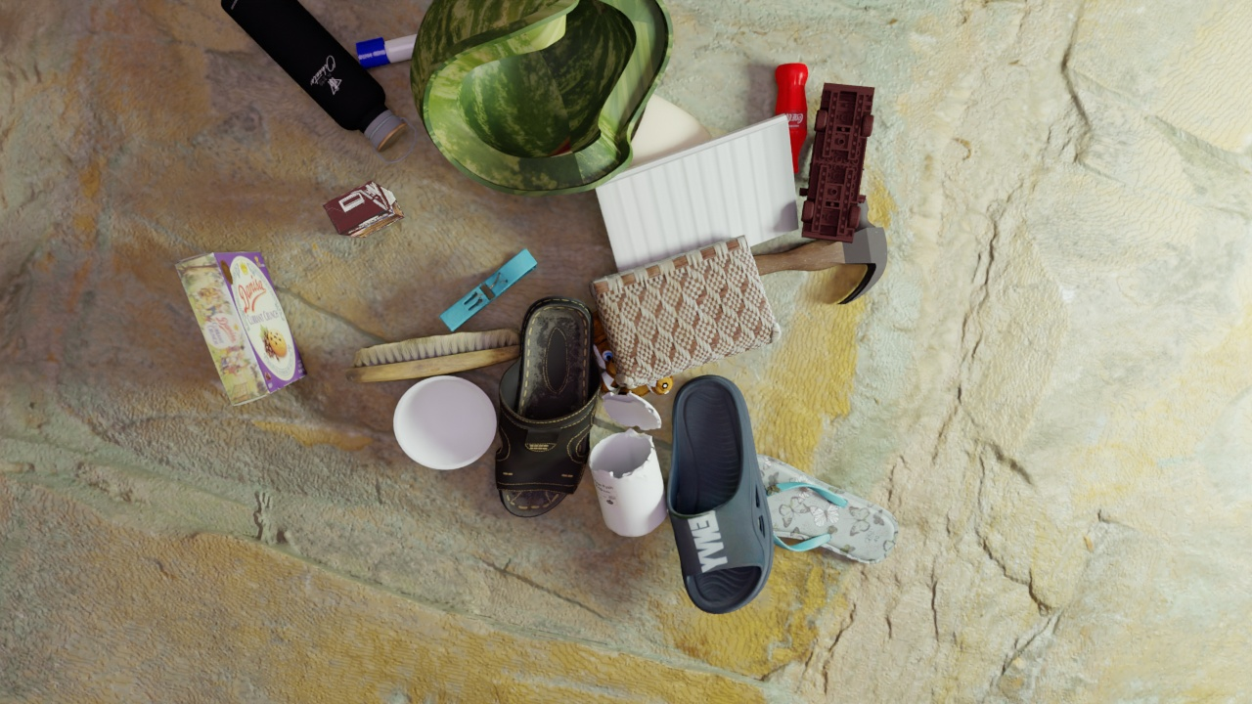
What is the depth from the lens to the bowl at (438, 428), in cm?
99.7
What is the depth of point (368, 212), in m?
0.902
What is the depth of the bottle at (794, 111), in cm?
100.9
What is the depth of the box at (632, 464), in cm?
98.7
